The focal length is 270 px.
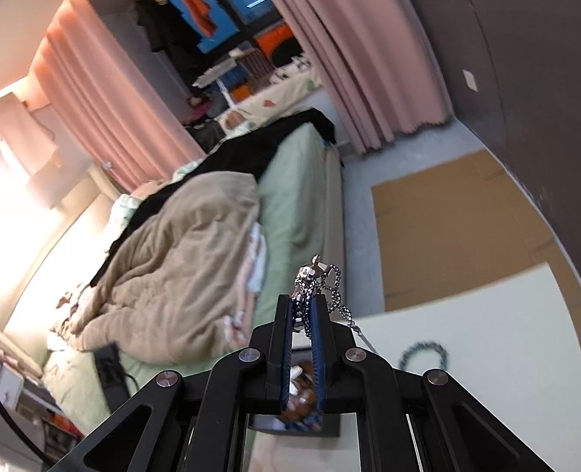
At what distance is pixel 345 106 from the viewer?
137.6 cm

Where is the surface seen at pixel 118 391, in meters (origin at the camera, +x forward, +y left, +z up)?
(0.165, 0.149, -0.133)

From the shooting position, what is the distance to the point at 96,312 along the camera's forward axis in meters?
0.845

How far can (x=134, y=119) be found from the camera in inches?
64.30

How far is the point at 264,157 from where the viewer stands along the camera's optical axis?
1.068 m

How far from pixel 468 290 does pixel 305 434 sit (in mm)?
709

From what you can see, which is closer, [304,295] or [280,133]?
[304,295]

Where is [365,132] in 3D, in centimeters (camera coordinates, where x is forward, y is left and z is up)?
(146.2, -44.0, 61.8)

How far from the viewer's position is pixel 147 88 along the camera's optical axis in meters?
1.479

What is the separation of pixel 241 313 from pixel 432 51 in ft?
5.227

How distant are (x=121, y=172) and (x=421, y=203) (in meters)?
2.274

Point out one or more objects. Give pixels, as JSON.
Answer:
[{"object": "silver chain necklace", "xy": [317, 288]}]

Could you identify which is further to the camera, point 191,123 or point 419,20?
point 191,123

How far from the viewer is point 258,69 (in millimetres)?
2018

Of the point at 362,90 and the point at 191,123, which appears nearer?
the point at 362,90

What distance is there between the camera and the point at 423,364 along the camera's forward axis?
10.69 inches

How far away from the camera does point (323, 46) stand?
1.147 m

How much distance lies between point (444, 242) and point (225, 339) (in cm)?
82.3
